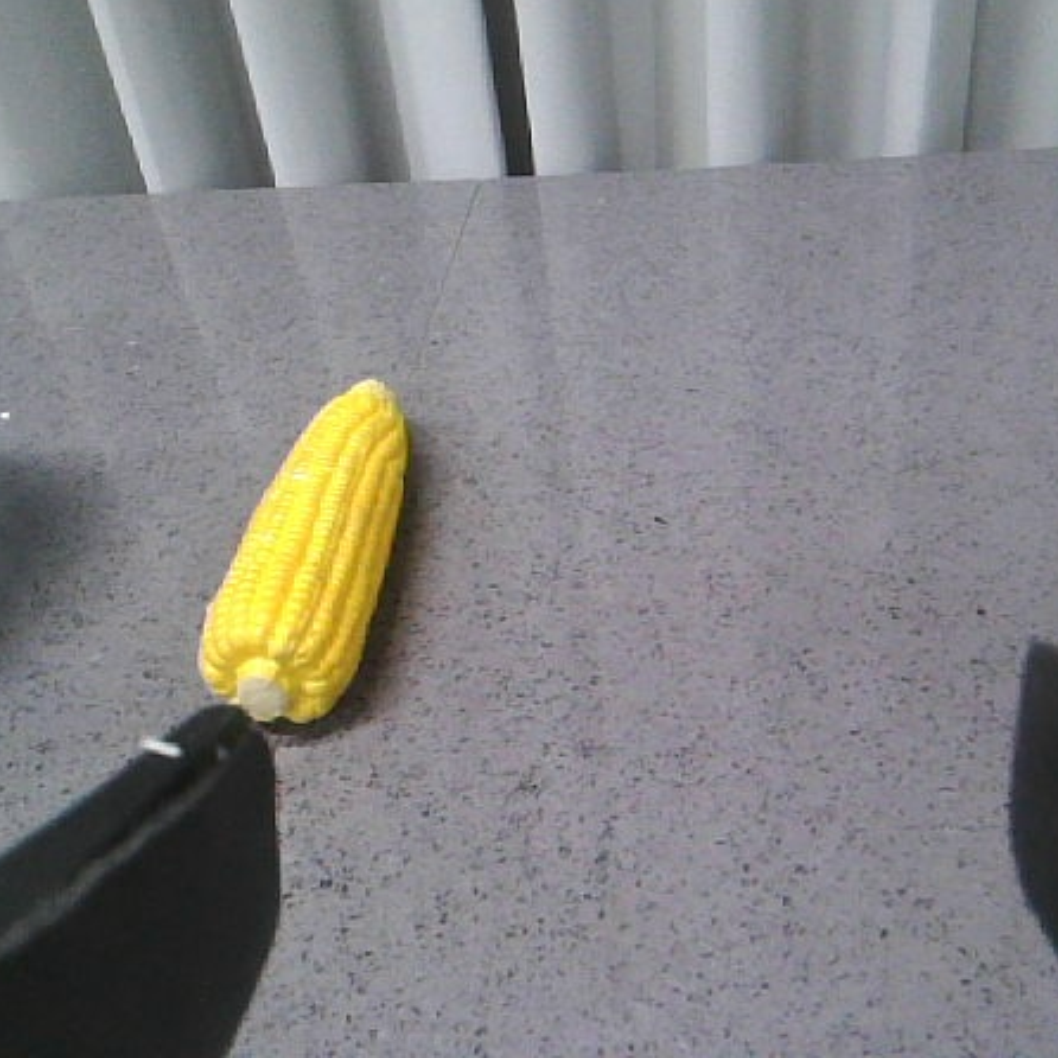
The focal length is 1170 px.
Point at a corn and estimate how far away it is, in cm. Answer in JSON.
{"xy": [295, 601], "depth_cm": 36.9}
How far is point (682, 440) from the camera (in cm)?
50.7
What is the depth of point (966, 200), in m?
0.685
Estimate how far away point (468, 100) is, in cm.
74.6
